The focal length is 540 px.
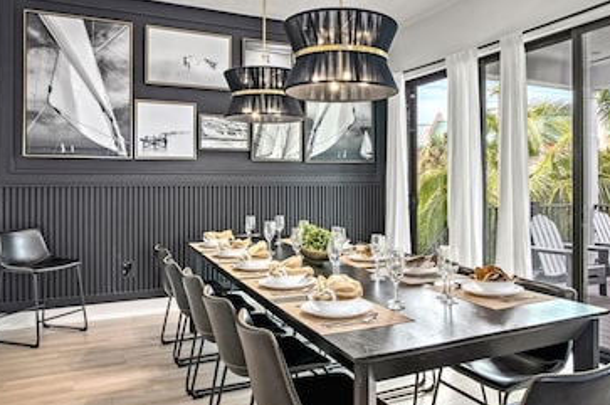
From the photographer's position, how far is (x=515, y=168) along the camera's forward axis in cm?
409

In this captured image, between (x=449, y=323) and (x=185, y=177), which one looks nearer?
(x=449, y=323)

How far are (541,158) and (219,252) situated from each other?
259cm

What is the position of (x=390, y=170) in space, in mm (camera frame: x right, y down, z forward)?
(966, -357, 5927)

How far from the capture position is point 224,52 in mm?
5543

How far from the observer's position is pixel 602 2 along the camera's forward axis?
3358 millimetres

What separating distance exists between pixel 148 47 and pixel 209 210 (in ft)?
5.44

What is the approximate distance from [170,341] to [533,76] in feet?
11.5

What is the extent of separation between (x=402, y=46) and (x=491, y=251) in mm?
2513

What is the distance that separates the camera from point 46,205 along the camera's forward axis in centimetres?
504

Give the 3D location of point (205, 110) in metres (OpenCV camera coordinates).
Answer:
(-0.97, -0.93, 5.53)

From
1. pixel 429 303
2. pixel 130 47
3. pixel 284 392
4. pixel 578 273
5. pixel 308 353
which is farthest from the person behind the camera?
pixel 130 47

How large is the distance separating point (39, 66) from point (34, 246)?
1552 mm

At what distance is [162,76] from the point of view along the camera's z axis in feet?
17.5

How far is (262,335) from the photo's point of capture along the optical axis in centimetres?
175

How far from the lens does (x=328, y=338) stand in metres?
1.75

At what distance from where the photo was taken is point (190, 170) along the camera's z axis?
216 inches

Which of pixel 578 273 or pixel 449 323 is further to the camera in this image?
pixel 578 273

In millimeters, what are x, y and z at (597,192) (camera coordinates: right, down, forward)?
(2099, -70, 3660)

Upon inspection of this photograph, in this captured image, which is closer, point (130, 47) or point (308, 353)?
point (308, 353)

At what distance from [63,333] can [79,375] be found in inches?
43.0

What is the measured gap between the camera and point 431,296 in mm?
2244

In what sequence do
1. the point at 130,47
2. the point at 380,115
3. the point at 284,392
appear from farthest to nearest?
1. the point at 380,115
2. the point at 130,47
3. the point at 284,392
